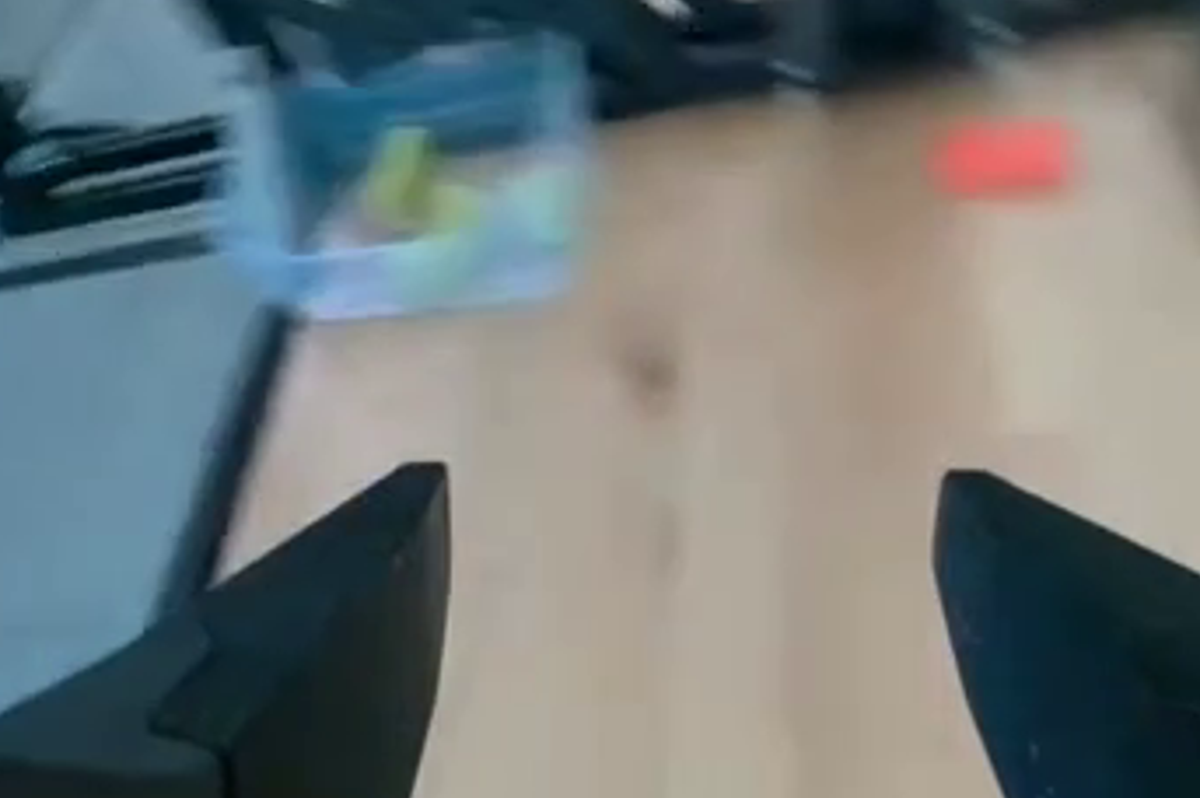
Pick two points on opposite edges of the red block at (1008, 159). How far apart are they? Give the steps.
Real size ≈ 6.7 cm
Endpoints: (928, 159), (1072, 159)
Apparent size = 1072 - 928 = 144 px
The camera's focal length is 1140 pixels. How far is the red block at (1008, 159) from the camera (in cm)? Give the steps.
Depth = focal length × real size / apparent size = 1140 × 6.7 / 144 = 53.0 cm
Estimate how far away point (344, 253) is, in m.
0.62
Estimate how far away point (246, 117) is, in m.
0.67
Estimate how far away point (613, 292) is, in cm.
59.8
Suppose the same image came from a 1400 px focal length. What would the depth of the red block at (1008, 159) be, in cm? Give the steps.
Depth = focal length × real size / apparent size = 1400 × 6.7 / 144 = 65.1 cm
